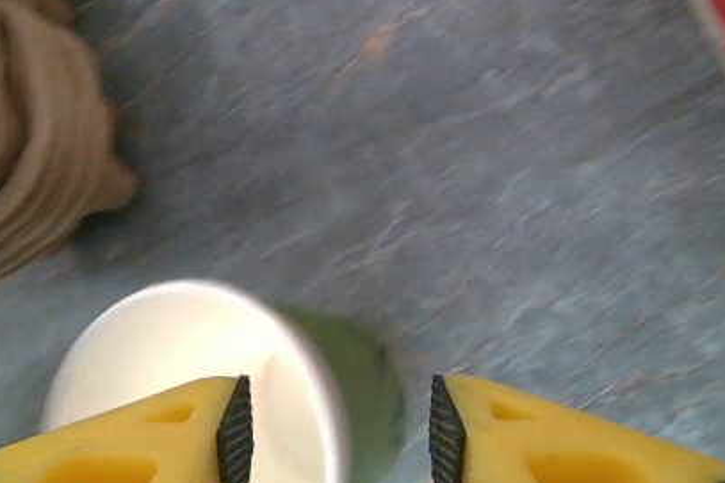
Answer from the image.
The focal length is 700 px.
how much do we shift the wrist sideways to center the fingers on the cup at (x=328, y=410)
Tell me briefly.

Just about 0.003m left.

in the cam frame, jaws up or down toward the cup at (x=328, y=410)
Answer in a sentence.

Camera frame says down.

How much more must the gripper move forward for its fingers to be level with the cup at (x=328, y=410)? Tell me briefly.

0.052m or so.

